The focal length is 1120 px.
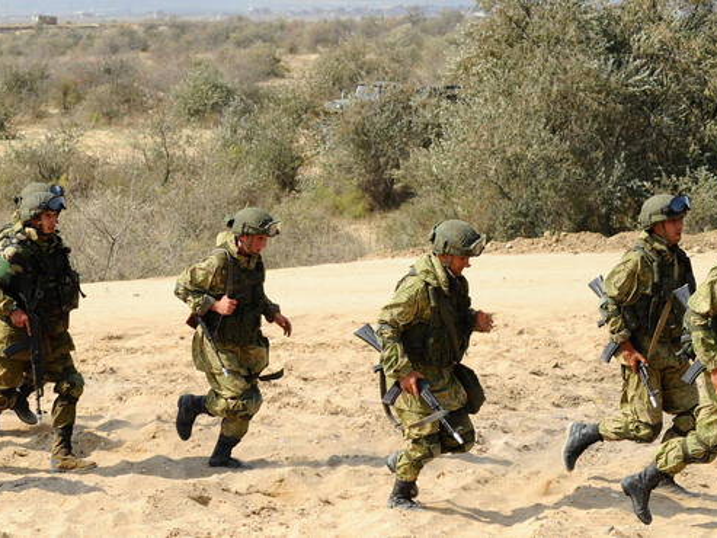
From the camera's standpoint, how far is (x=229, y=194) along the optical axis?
19697 mm

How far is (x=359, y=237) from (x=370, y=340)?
1403cm

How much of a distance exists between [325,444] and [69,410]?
177 cm

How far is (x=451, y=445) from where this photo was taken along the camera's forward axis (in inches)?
240

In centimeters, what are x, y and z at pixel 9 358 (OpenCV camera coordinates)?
(-212, 54, 669)

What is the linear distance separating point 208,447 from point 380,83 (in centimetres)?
1730

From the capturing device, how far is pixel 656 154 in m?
18.9

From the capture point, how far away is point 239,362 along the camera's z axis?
6758 mm

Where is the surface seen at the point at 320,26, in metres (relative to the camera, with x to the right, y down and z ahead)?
(-2.36, -15.04, 69.42)

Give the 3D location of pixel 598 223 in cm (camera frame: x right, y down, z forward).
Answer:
(381, -73, 1805)

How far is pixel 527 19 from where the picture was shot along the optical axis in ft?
64.4

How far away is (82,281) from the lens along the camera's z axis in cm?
1481

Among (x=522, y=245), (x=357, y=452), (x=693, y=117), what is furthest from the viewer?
(x=693, y=117)

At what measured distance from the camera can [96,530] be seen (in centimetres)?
615

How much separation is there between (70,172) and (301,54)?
43142mm

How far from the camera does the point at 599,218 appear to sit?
18.1 metres

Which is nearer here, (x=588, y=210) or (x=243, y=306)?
(x=243, y=306)

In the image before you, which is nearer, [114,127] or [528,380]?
[528,380]

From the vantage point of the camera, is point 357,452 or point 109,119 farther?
point 109,119

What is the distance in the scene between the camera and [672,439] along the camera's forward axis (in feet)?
20.1

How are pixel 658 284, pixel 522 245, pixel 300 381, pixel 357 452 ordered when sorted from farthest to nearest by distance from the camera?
pixel 522 245 → pixel 300 381 → pixel 357 452 → pixel 658 284

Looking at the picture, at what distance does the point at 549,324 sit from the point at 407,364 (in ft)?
16.2

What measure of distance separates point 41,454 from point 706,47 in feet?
49.2
